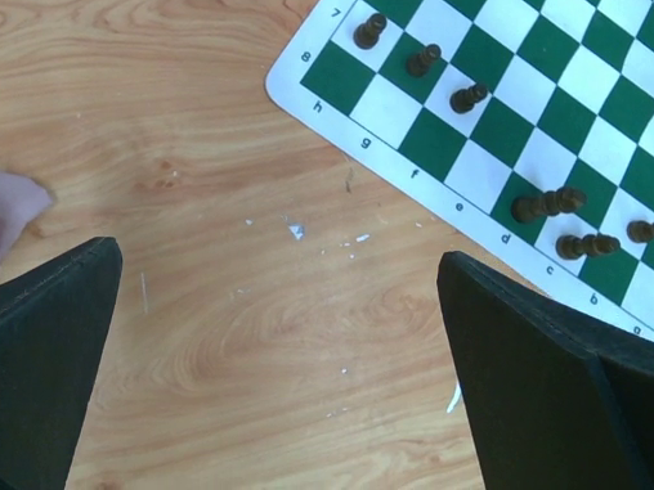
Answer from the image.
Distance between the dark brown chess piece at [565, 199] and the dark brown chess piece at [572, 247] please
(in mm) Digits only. 57
